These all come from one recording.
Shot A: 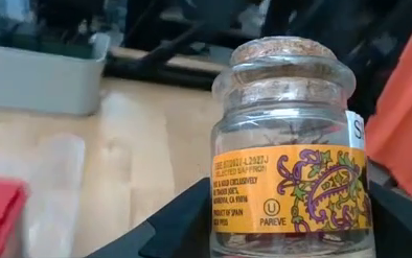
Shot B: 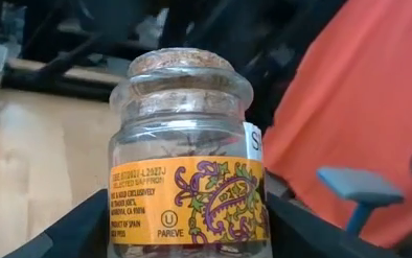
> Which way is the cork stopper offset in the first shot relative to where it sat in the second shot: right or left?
Right.
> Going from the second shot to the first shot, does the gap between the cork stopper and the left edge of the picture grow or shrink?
Grow.
